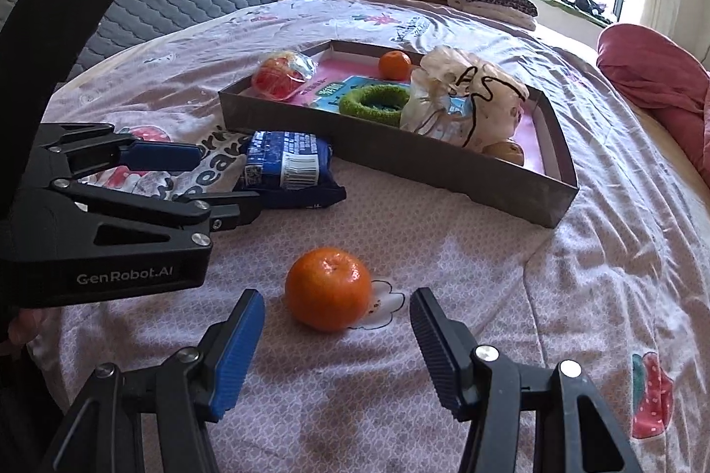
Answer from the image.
(1) Tell me the distance between the blue snack packet at column 286, row 166 and the orange at column 327, row 284.
Solution: About 7.8 cm
(2) At what distance from the camera does the blue snack packet appear?
Solution: About 17.1 cm
(3) Before the grasp: does the orange at column 327, row 284 fit within a 1.9 cm grip aperture?
Solution: No
